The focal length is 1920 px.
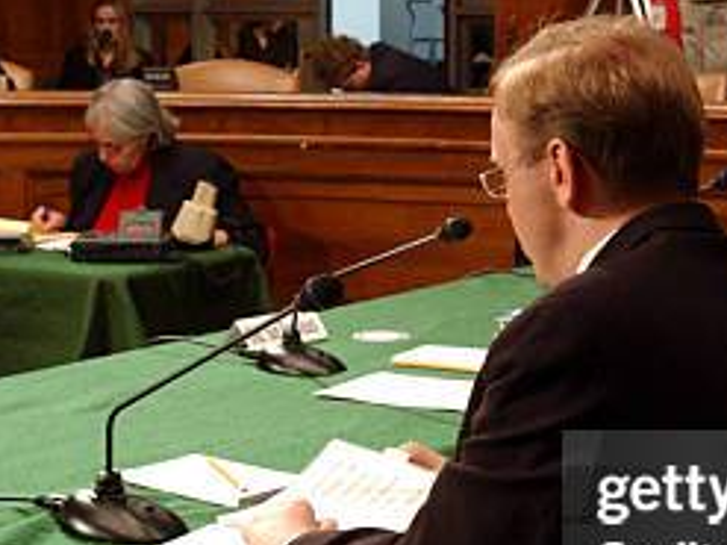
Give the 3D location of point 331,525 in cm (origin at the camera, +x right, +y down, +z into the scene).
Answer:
(-3, 26, 194)

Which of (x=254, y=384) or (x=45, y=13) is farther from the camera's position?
(x=45, y=13)

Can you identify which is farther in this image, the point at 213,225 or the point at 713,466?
the point at 213,225

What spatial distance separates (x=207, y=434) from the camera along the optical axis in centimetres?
255

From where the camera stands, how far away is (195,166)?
513cm

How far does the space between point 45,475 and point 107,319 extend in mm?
2026

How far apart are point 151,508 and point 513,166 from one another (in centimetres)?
57

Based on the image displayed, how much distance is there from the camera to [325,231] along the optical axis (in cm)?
576

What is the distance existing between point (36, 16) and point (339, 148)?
192 inches

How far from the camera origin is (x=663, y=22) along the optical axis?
21.8ft

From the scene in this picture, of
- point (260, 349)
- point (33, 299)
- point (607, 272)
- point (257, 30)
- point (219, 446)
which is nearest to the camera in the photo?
point (607, 272)

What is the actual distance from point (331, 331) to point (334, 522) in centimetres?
141

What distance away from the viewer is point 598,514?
165 cm

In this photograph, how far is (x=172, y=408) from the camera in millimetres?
2703

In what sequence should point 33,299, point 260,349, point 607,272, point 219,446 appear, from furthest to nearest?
point 33,299, point 260,349, point 219,446, point 607,272

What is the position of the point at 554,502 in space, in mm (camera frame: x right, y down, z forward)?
(163, 196, 1626)

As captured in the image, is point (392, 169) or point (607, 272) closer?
point (607, 272)

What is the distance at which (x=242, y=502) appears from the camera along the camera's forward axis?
7.18ft

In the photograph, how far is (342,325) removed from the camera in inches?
135

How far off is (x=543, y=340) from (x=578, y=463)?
0.11 m

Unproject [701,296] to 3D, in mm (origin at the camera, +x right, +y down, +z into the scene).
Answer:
(303, 21, 1710)

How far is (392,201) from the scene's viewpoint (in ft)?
18.6

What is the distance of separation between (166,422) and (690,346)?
1.10m
